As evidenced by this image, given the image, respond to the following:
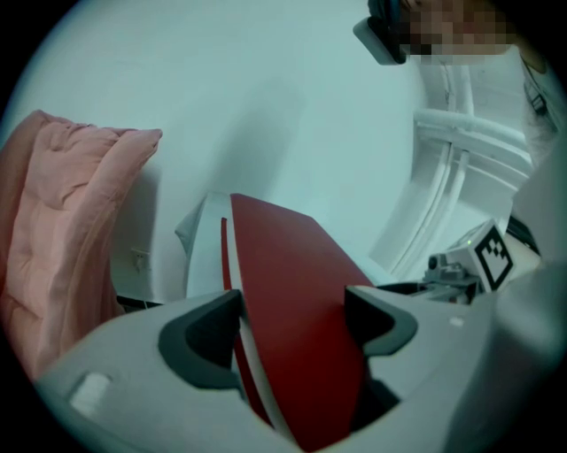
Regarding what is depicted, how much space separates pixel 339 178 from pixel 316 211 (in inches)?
8.30

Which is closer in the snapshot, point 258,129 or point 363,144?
point 258,129

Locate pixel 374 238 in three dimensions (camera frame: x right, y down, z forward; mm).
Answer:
(853, 128, 1205)

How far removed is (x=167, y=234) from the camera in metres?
0.38

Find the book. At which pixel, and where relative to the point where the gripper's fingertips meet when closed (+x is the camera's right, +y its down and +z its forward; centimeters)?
(297,327), offset (-0.2, 1.4, -3.4)

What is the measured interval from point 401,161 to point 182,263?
162.8 cm

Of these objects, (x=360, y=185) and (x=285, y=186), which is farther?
(x=360, y=185)

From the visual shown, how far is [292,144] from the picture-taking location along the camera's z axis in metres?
0.45

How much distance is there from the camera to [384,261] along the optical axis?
1274 mm

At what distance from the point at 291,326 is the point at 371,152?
915 mm

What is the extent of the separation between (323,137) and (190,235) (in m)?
0.65

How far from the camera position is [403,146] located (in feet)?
2.66

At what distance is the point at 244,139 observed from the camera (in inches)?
14.70

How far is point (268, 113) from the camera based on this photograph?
36.4 centimetres

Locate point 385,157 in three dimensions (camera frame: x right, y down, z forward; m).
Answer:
(0.675, -0.474, 0.755)

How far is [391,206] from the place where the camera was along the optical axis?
43.54 inches

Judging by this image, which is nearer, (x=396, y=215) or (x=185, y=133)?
(x=185, y=133)

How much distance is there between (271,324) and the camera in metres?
0.07
